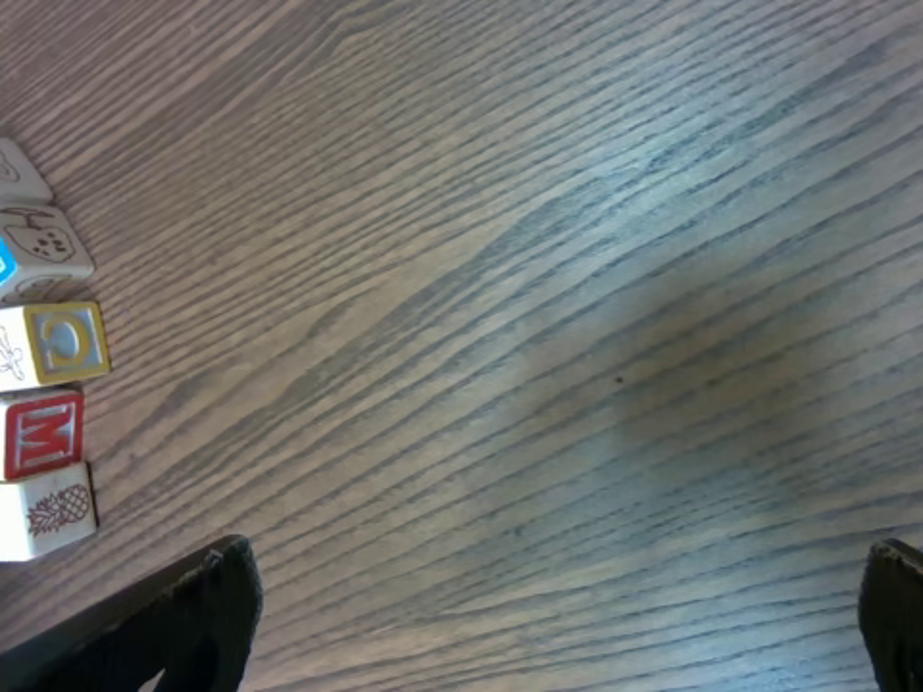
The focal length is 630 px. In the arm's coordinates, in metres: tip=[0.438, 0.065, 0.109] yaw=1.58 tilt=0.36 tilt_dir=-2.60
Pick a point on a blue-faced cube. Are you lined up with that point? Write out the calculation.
Blue-faced cube: pixel (16, 252)
Spot straight below the gripper: (623, 408)
Offset right in the image ≈ -0.215 m
Offset up in the image ≈ 0.051 m
Image right, in the arm's axes = (cos(yaw), sin(yaw)) = (cos(1.58), sin(1.58)) = (-0.009, 1.000)
Image up, in the arm's axes = (-sin(yaw), cos(yaw)) = (-1.000, -0.009)
Move = offset right · image right + offset up · image up = -0.215 · (-0.009, 1.000) + 0.051 · (-1.000, -0.009) = (-0.049, -0.215) m
New position = tip + move = (0.438, 0.065) + (-0.049, -0.215) = (0.389, -0.150) m
Distance to move = √((-0.049)² + (-0.215)²) = 0.221 m
Lined up (within 0.02 m)? 0.221 ≥ 0.02, so no
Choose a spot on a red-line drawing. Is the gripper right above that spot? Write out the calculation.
Red-line drawing: pixel (64, 508)
Spot straight below the gripper: (623, 408)
Offset right in the image ≈ -0.221 m
Offset up in the image ≈ -0.050 m
Image right, in the arm's axes = (cos(yaw), sin(yaw)) = (cos(1.58), sin(1.58)) = (-0.009, 1.000)
Image up, in the arm's axes = (-sin(yaw), cos(yaw)) = (-1.000, -0.009)
Move = offset right · image right + offset up · image up = -0.221 · (-0.009, 1.000) + (-0.050) · (-1.000, -0.009) = (0.052, -0.221) m
New position = tip + move = (0.438, 0.065) + (0.052, -0.221) = (0.490, -0.156) m
Distance to move = √(0.052² + (-0.221)²) = 0.227 m
Lined up (within 0.02 m)? 0.227 ≥ 0.02, so no
